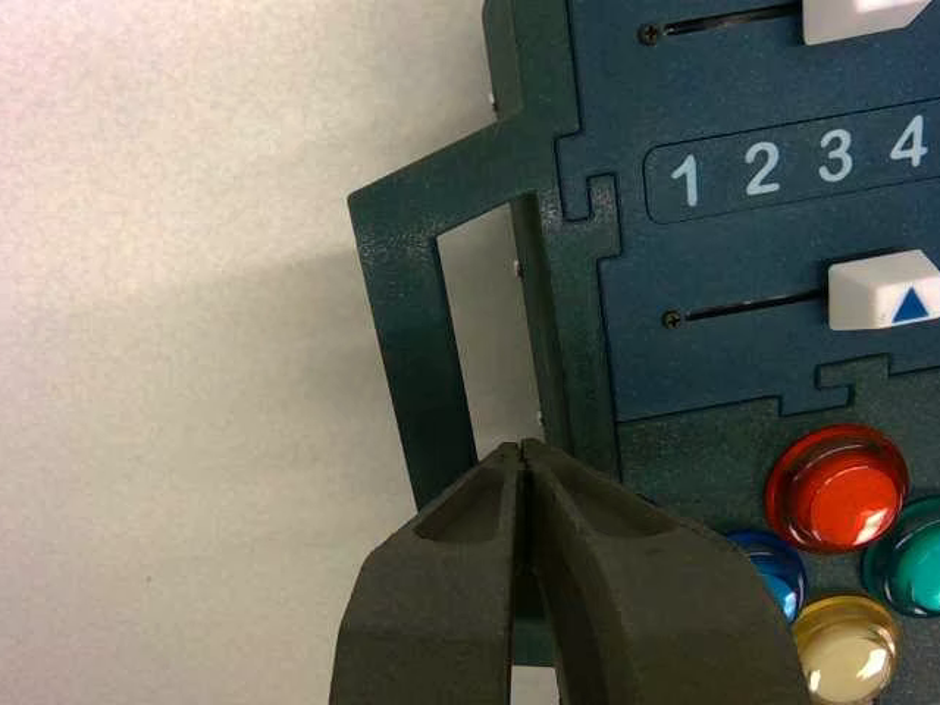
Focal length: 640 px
Q1. If arms enter from the left and right edges of the photo and the nearer arm always does the grasp, should the left arm take the red button near column 836, row 485?
A1. no

Q2. Swinging the camera left or right: which one points it more away from the green knob?
A2. left

Q3. The red button near column 836, row 485 would fall on which page of a book spread, right or left, if the image is printed mirrored?
A3. left

Q4. Would the green knob be right of centre in a horizontally flipped copy of this image?
A4. no

